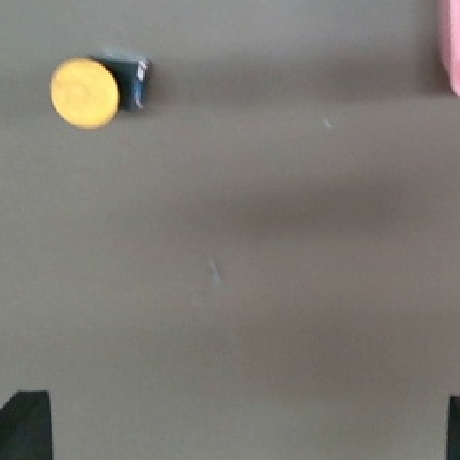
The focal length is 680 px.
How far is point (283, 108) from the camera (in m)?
0.467
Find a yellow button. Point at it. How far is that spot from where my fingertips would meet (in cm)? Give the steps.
Where the fingertips would meet: at (256, 413), depth ~ 16.4 cm
Yellow button: at (84, 87), depth ~ 38.0 cm
Forward = object depth - fingertip depth = 38.0 - 16.4 = 21.6 cm
Right of the fingertips ~ -11.1 cm
Down from the fingertips ~ -10.5 cm
Total distance = sqrt(forward**2 + right**2 + down**2) = sqrt(21.6**2 + (-11.1)**2 + (-10.5)**2) = 26.5 cm
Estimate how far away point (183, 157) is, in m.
0.477
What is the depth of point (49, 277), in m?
0.505
